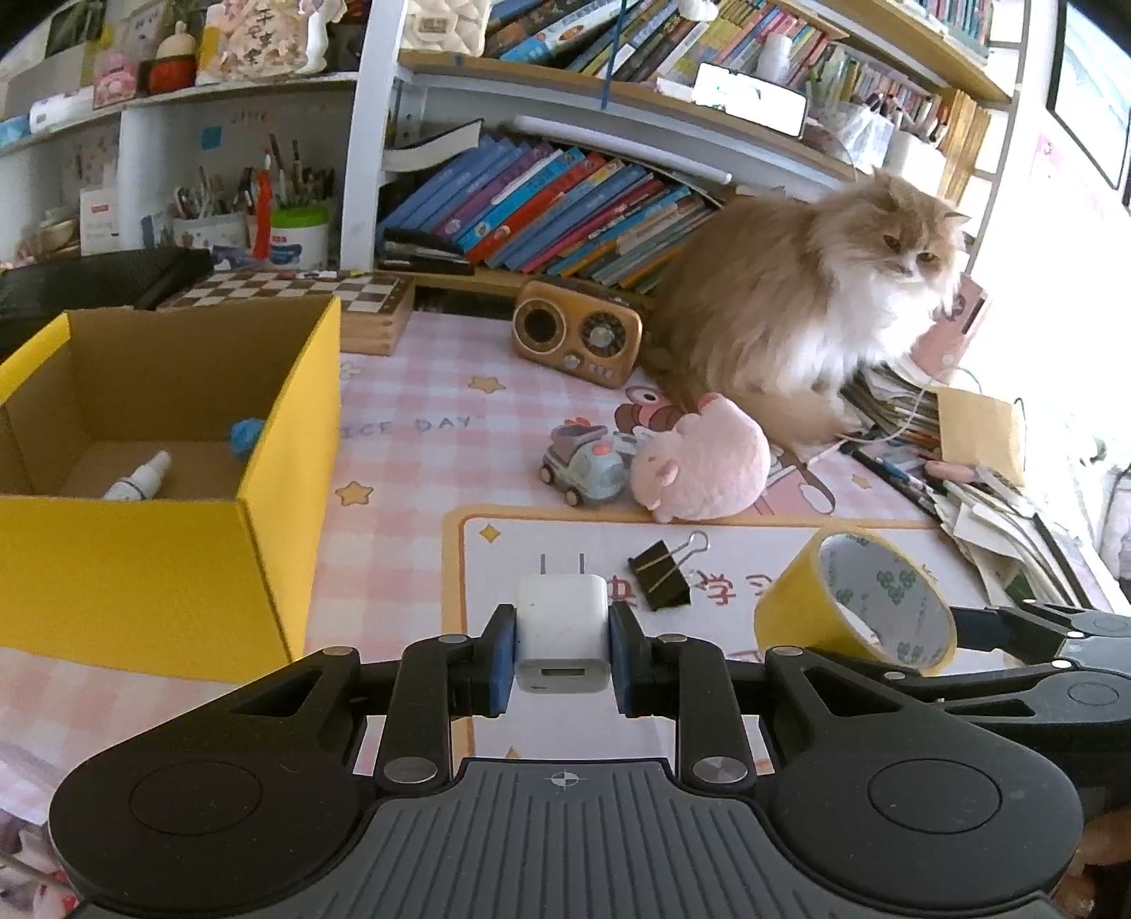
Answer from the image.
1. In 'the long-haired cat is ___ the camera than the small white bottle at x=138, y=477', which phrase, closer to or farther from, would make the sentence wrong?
closer to
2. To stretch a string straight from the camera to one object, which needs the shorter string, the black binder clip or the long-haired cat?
the black binder clip
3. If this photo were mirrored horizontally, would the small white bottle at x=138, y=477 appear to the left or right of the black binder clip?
right
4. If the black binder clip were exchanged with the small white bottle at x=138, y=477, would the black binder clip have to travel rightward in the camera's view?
no
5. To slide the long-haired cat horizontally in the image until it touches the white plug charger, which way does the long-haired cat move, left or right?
left
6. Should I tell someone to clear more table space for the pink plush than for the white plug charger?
yes
